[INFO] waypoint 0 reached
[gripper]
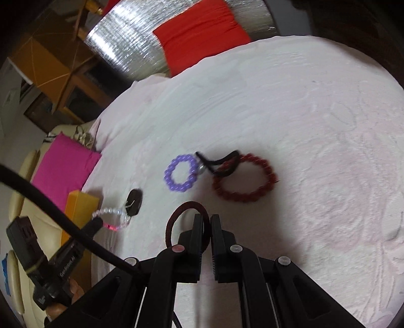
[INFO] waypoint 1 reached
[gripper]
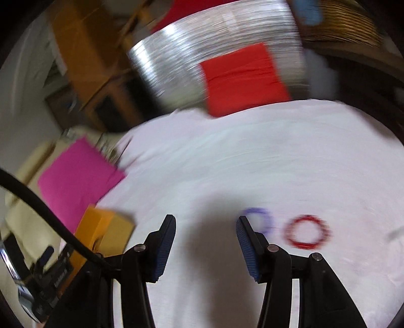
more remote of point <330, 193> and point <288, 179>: point <288, 179>
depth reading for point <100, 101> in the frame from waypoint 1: 770 mm
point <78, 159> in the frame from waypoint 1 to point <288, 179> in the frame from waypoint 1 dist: 765 mm
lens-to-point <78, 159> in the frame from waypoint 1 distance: 519 mm
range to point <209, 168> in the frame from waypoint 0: 177 mm
